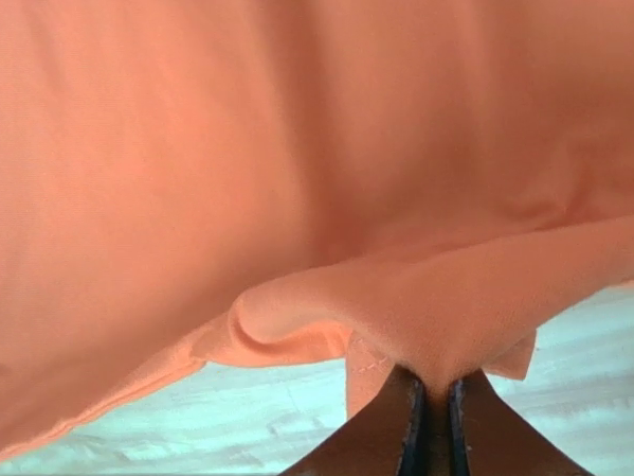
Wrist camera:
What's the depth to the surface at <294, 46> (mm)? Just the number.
241
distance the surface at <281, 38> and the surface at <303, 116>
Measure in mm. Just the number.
27
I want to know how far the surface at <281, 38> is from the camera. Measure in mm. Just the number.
241
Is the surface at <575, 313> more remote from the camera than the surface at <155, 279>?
Nope
